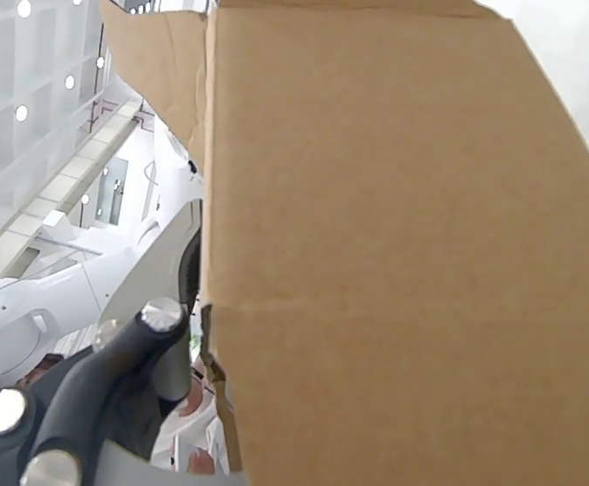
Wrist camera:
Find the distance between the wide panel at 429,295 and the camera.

About 7.0 centimetres

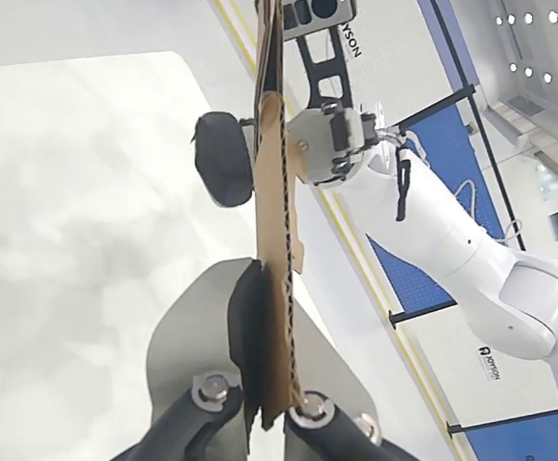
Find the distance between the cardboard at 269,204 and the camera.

About 12.0 centimetres

